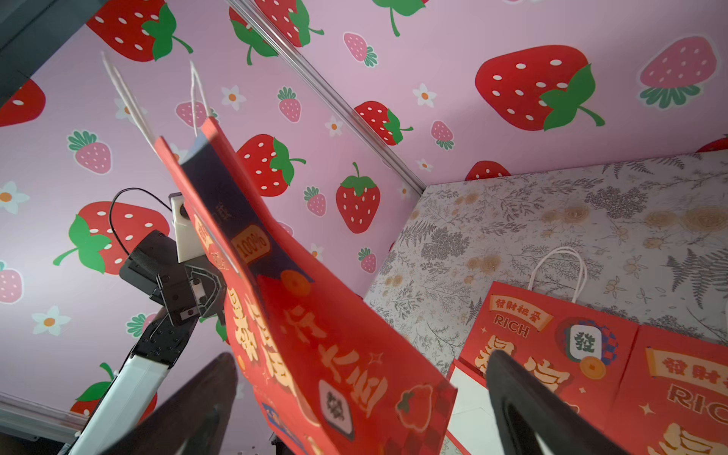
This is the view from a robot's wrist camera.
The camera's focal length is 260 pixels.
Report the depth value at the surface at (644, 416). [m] That's 0.283m.
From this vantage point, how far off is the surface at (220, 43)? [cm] It's 68.9cm away.
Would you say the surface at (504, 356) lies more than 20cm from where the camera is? no
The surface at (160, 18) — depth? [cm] That's 63.1cm.
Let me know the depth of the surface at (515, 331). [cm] The depth is 43.4cm.
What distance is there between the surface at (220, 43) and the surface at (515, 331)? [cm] approx 93.2cm
